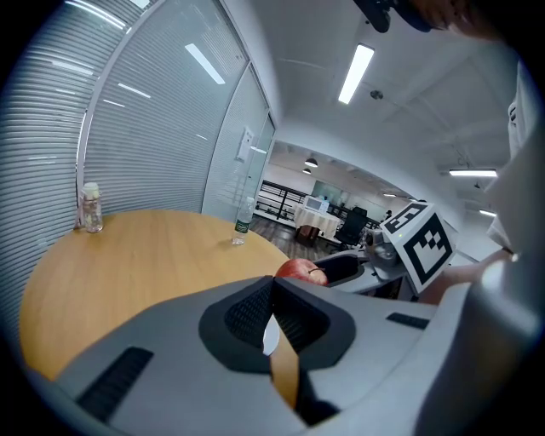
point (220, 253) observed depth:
0.49 m
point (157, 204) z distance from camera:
0.75 m
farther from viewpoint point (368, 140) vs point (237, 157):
point (368, 140)
